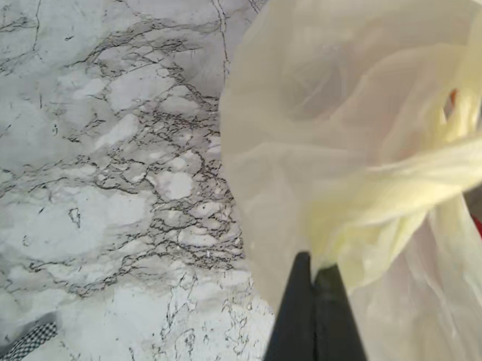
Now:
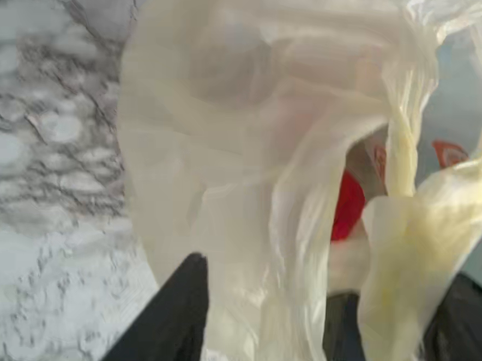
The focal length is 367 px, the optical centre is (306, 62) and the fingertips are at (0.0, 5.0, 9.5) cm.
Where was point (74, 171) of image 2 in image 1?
[190, 226]
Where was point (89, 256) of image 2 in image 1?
[210, 311]
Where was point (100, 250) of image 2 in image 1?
[219, 305]
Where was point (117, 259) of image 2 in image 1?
[235, 313]
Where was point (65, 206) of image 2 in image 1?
[184, 261]
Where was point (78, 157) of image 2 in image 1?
[191, 212]
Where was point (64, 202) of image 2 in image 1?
[183, 258]
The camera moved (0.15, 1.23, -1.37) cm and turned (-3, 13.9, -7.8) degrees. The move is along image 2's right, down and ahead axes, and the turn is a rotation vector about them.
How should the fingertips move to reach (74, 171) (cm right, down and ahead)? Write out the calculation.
Match in image 1: (190, 226)
Lens distortion: small, but non-square pixels can throw off triangulation
Depth ≈ 28.7 cm
Right of the camera ≈ -18.2 cm
Down from the camera ≈ 8.0 cm
Offset = (right, down, depth) − fingertips = (-18.2, 8.0, 28.7) − (0.0, 5.0, 9.5) = (-18.2, 3.0, 19.2) cm
Between the fingers? no
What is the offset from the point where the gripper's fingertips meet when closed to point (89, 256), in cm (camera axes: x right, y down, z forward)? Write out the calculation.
Match in image 1: (210, 311)
Lens distortion: small, but non-square pixels can throw off triangulation
Depth ≈ 27.6 cm
Right of the camera ≈ -16.4 cm
Down from the camera ≈ 13.7 cm
Offset = (right, down, depth) − fingertips = (-16.4, 13.7, 27.6) − (0.0, 5.0, 9.5) = (-16.4, 8.7, 18.1) cm
Between the fingers? no
